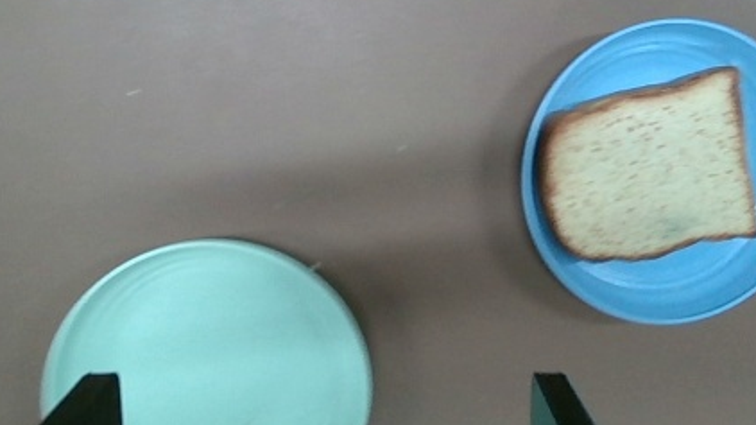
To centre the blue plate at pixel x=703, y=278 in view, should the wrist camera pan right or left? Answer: right
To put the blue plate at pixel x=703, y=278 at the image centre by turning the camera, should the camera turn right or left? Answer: right
